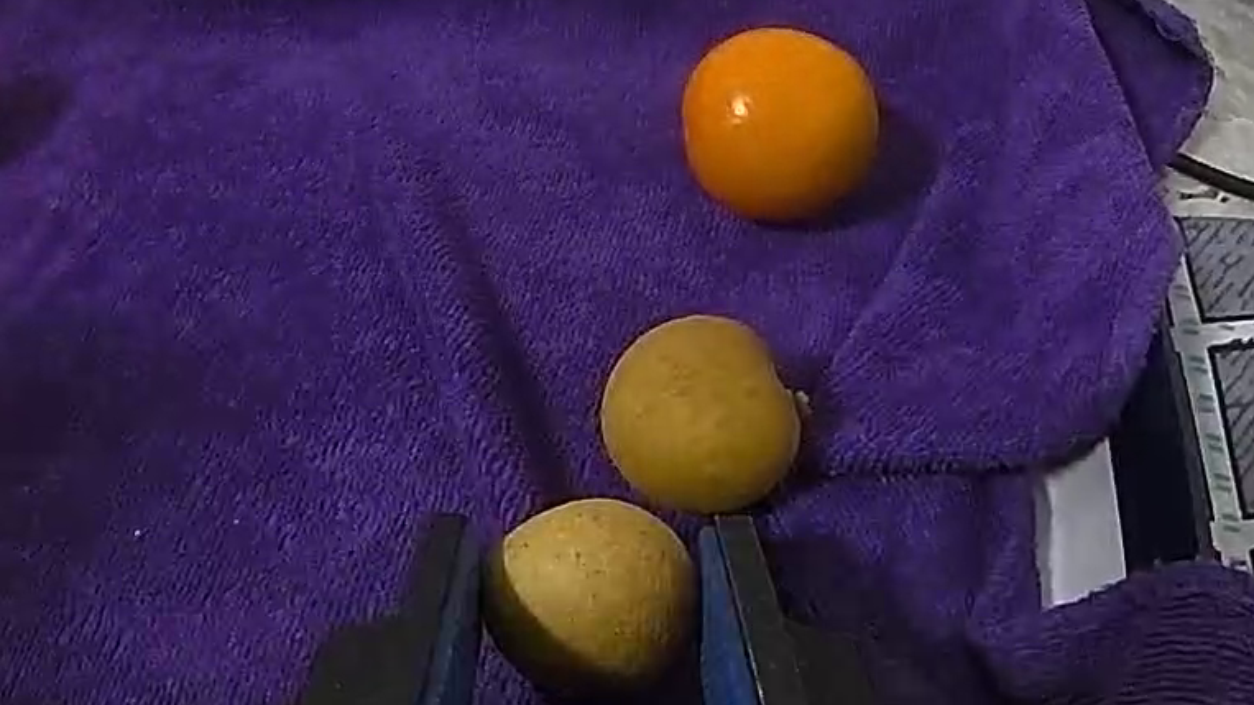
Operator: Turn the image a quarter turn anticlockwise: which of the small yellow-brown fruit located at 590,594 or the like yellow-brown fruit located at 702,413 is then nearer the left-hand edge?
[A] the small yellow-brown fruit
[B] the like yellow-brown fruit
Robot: B
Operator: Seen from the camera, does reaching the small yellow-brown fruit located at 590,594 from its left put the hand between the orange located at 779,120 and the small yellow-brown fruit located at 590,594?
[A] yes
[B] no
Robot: B
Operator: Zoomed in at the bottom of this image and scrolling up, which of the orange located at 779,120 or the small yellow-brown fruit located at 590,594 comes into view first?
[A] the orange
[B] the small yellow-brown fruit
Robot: B
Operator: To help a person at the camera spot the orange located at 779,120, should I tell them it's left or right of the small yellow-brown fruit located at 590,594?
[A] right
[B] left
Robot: A
